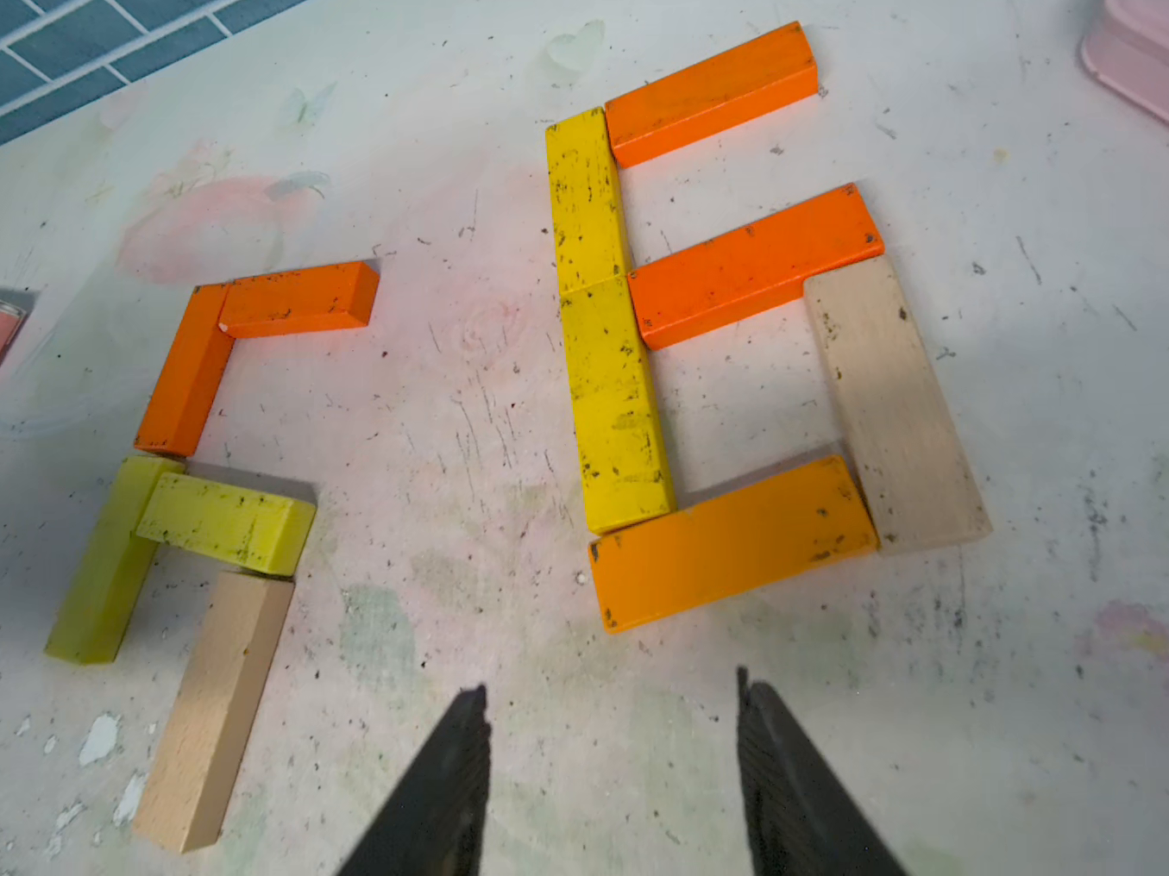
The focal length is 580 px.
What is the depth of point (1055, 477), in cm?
17.1
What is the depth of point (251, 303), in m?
0.312
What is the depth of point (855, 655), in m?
0.172
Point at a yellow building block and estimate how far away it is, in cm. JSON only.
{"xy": [241, 525], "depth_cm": 25.5}
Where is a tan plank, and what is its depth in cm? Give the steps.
Pixel: (903, 442)
Edge pixels: (847, 267), (939, 547)
Size in the image = √((939 − 847)² + (547 − 267)²) = 295 px
Real size ≈ 8.8 cm
Distance = focal length × real size / size in the image = 580 × 8.8 / 295 = 17.3 cm
